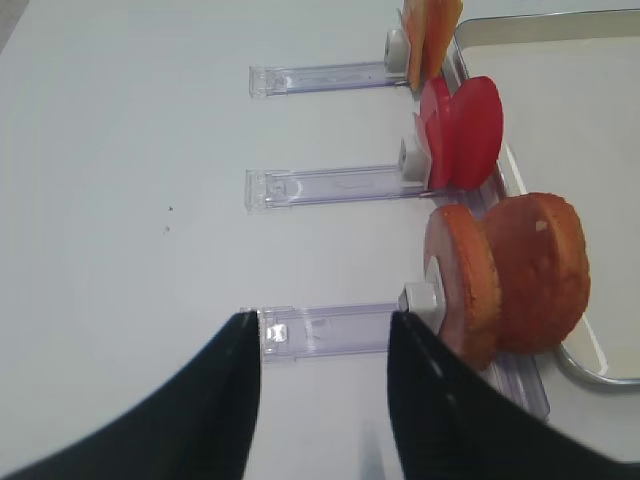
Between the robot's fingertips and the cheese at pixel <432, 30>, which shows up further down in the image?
the robot's fingertips
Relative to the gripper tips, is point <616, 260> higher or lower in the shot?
higher
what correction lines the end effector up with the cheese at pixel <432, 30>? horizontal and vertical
right: 0.10 m, up: 0.07 m
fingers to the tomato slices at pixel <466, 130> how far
about 0.25 m
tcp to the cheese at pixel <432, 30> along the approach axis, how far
about 0.34 m
